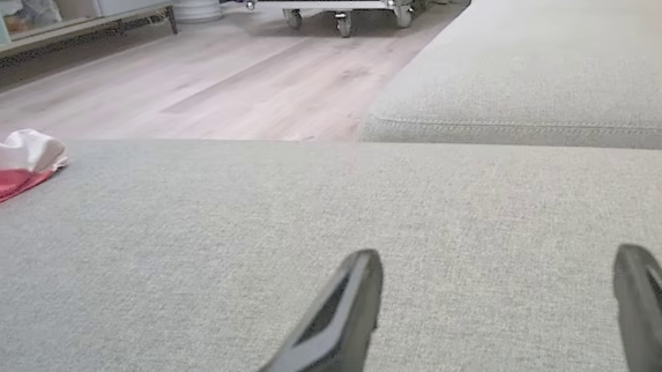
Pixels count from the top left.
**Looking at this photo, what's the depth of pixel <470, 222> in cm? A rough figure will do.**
33 centimetres.

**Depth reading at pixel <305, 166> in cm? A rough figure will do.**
45 centimetres.

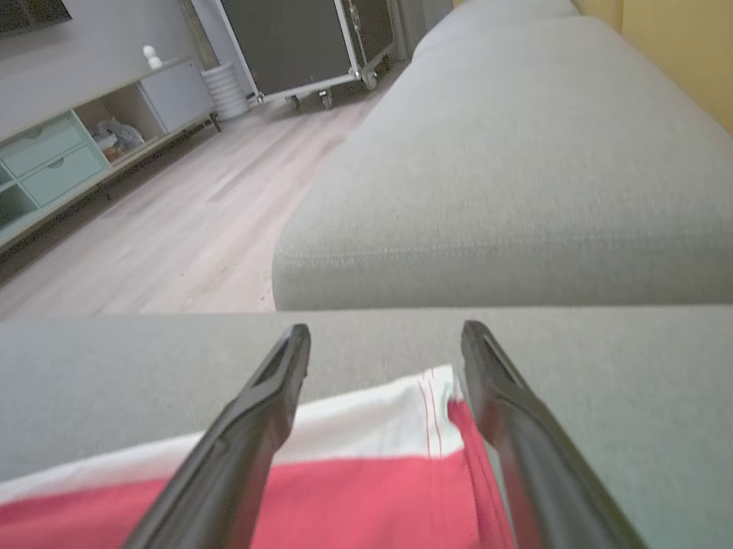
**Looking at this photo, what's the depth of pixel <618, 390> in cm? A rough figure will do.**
18 centimetres.

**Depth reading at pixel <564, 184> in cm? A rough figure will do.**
38 centimetres.

